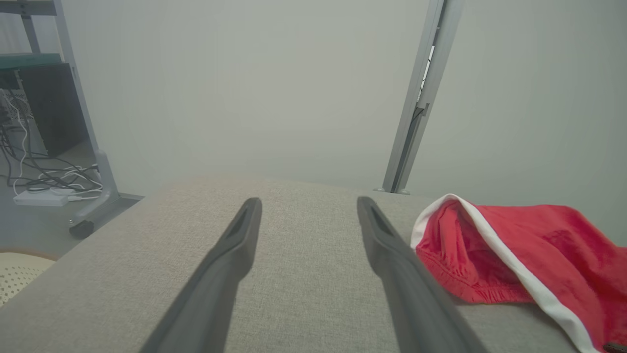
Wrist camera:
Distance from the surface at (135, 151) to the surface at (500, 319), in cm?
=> 98.0 cm.
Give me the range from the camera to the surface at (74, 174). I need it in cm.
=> 107.0 cm.
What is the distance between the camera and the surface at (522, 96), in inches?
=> 22.8 in.
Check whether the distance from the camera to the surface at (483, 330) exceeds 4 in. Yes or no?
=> Yes.
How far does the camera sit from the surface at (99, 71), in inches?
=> 26.6 in.
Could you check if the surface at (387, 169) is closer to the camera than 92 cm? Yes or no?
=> Yes.
